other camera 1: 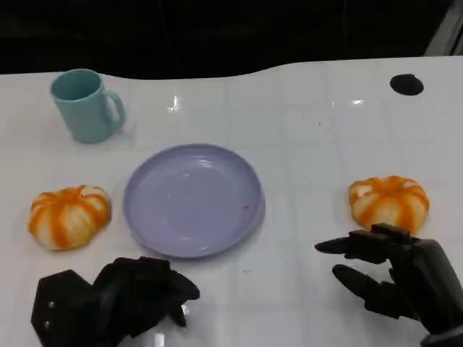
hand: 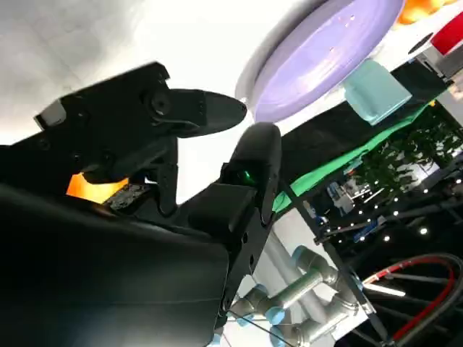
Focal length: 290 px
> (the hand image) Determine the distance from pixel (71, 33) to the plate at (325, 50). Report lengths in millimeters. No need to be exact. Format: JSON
{"answer_mm": 297}
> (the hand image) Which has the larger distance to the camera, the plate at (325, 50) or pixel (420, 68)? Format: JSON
{"answer": "pixel (420, 68)"}
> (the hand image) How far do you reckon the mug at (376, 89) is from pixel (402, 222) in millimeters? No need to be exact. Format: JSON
{"answer_mm": 5064}
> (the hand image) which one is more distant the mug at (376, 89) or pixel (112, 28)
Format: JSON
{"answer": "mug at (376, 89)"}
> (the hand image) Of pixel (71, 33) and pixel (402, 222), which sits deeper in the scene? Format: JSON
{"answer": "pixel (402, 222)"}
